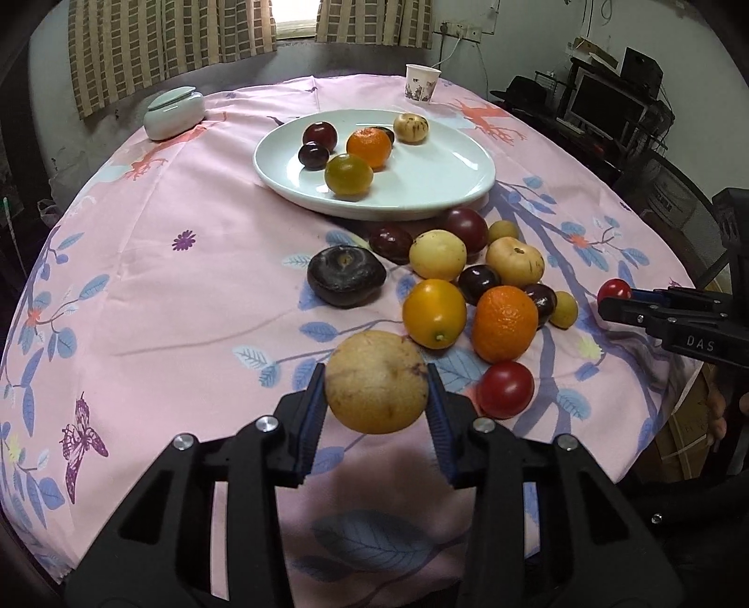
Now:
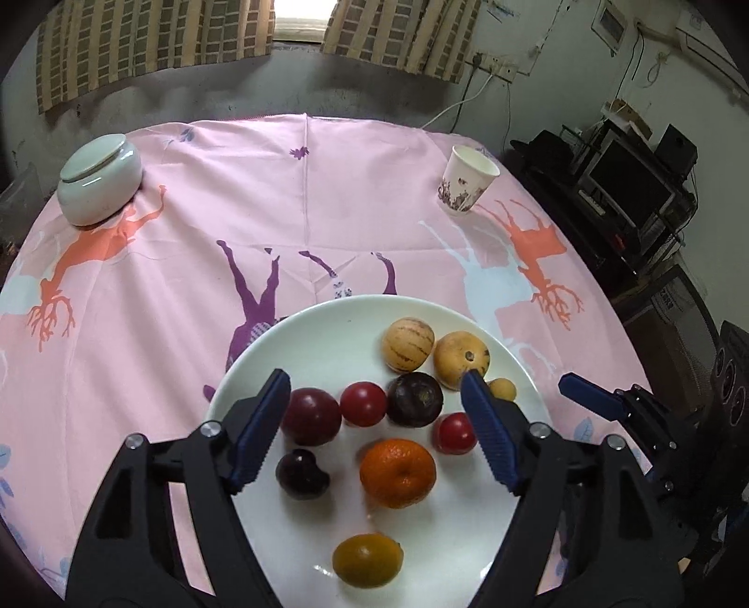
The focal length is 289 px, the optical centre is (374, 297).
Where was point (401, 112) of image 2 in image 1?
hidden
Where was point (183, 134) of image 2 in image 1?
[227, 96]
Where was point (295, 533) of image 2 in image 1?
[304, 185]
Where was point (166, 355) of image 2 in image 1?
[237, 148]
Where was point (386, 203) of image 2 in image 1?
[370, 101]
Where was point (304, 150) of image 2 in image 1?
[314, 87]
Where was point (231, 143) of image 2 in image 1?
[264, 93]
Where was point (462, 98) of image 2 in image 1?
[439, 60]
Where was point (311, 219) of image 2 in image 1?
[322, 109]
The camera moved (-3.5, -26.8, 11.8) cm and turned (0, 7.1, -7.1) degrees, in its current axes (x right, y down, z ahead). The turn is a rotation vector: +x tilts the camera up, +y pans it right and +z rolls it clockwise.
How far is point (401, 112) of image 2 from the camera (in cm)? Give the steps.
Match in image 1: hidden, so can't triangulate
Estimated depth ≈ 91.2 cm
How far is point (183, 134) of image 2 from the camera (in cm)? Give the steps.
Match in image 1: (227, 96)
Lens distortion: too large to triangulate
Estimated depth ≈ 36.0 cm
